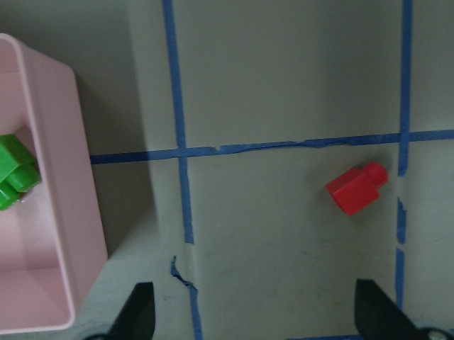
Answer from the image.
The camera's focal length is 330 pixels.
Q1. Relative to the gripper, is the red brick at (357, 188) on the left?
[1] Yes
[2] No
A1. [2]

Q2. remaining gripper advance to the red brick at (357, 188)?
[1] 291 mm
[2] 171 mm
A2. [2]

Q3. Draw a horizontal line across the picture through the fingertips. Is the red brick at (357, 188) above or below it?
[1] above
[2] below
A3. [1]

